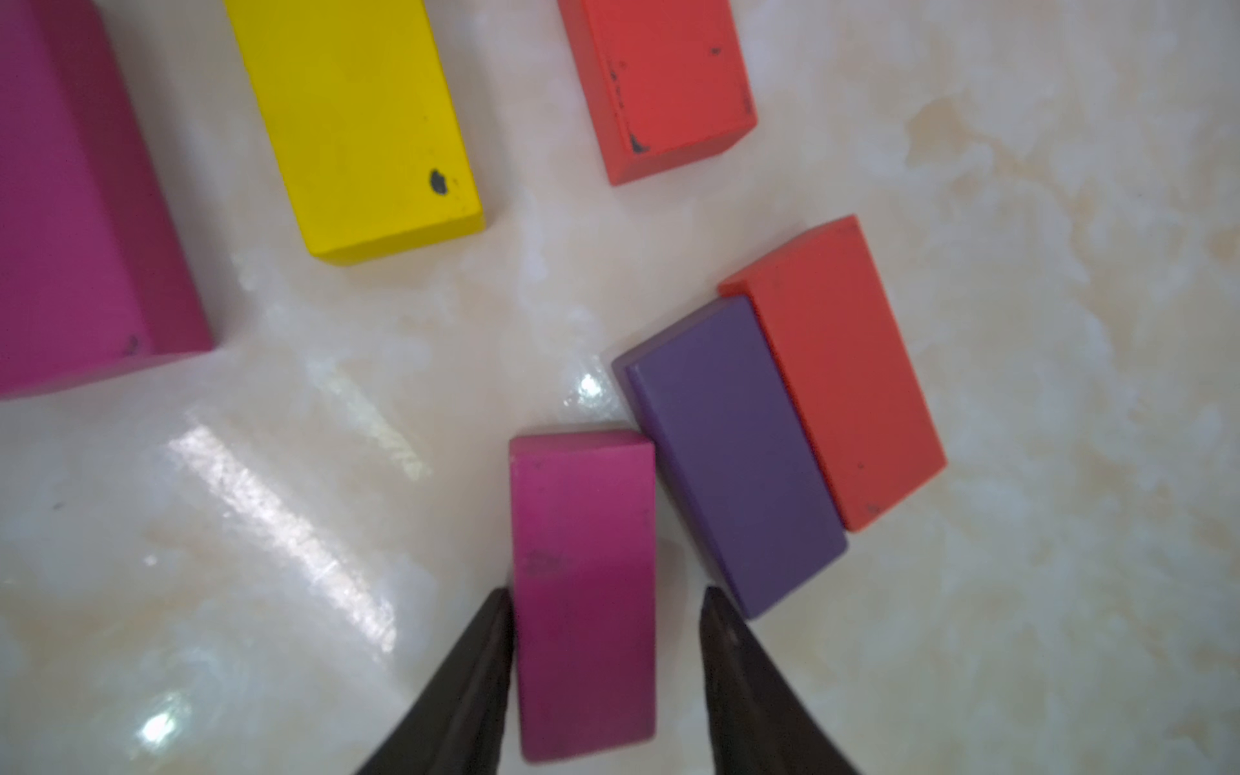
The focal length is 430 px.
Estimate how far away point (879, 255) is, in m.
0.113
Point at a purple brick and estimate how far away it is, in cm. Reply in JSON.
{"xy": [699, 380], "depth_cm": 8.8}
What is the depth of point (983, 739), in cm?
13.2
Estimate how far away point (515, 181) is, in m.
0.092
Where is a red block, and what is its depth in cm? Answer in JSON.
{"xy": [656, 52], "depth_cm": 8.2}
